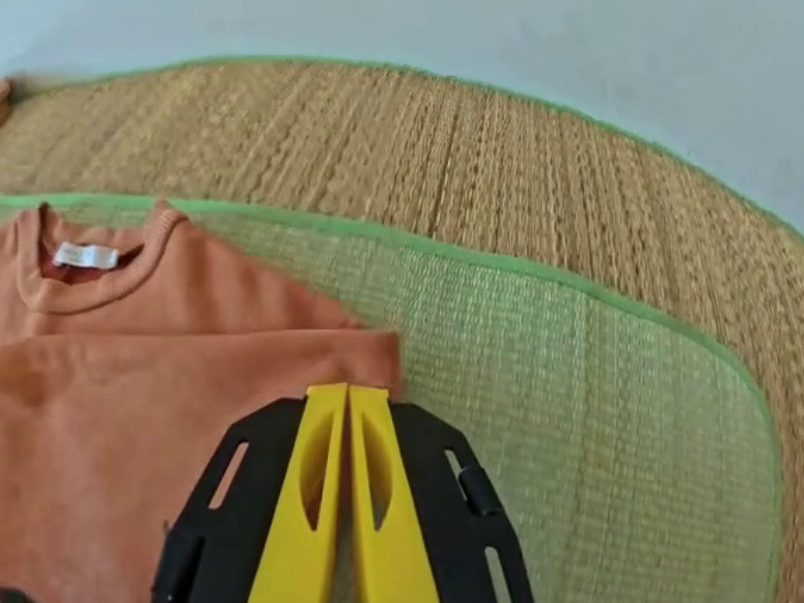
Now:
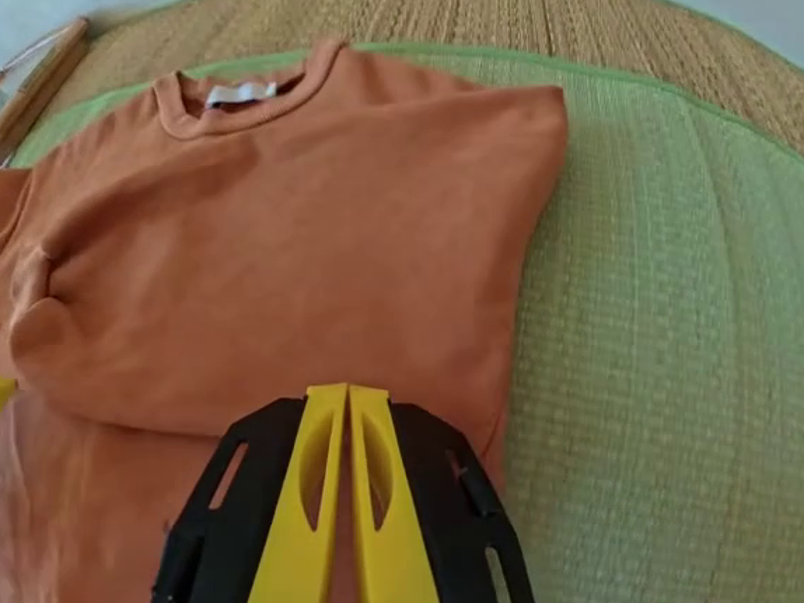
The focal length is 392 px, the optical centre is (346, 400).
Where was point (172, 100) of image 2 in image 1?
[30, 244]
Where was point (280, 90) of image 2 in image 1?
[120, 261]
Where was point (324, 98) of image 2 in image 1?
[153, 290]
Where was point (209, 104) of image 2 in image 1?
[55, 264]
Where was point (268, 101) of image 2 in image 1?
[105, 275]
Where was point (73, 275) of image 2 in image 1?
out of view
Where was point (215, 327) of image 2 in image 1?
[30, 556]
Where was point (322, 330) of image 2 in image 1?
[111, 591]
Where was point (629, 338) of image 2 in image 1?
out of view
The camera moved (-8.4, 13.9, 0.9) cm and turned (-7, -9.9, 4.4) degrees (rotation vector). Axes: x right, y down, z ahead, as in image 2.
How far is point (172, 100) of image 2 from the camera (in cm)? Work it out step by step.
Same point in image 1: (30, 244)
Lens distortion: too large to triangulate
Depth ≈ 30.5 cm
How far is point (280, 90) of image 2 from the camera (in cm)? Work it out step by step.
Same point in image 1: (120, 261)
Lens distortion: too large to triangulate
Depth ≈ 28.3 cm
